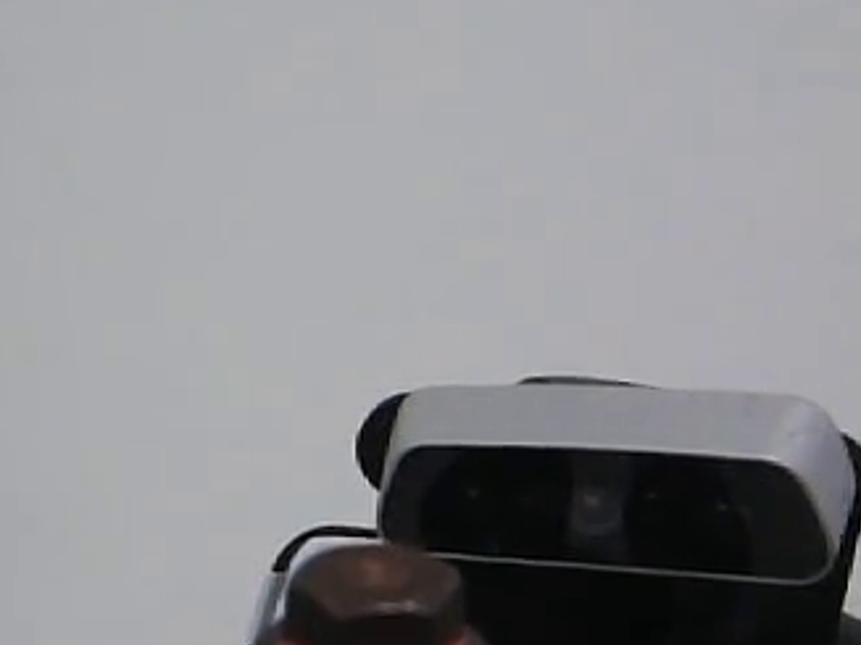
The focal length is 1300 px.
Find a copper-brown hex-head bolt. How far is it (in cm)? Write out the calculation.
Pixel: (372, 641)
Opposite edges: (272, 631), (469, 631)
Span in the image = 469 - 272 = 197 px
Real span ≈ 1.7 cm
Depth = focal length × real span / span in the image = 1300 × 1.7 / 197 = 11.2 cm
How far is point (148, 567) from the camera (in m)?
0.725
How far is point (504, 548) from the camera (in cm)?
22.8
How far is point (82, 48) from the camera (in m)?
0.658
